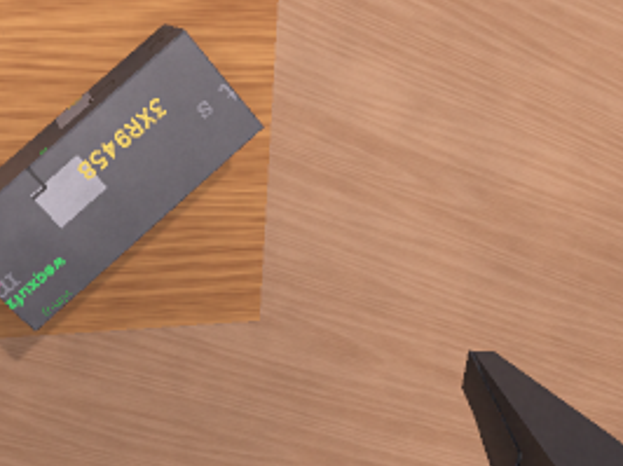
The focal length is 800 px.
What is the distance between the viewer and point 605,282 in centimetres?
41.7

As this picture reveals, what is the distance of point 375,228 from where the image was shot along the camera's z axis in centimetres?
35.9

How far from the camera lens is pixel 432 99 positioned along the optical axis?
35.1 centimetres

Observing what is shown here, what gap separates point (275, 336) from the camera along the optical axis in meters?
0.356

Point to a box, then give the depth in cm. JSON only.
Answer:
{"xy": [99, 176], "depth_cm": 26.9}
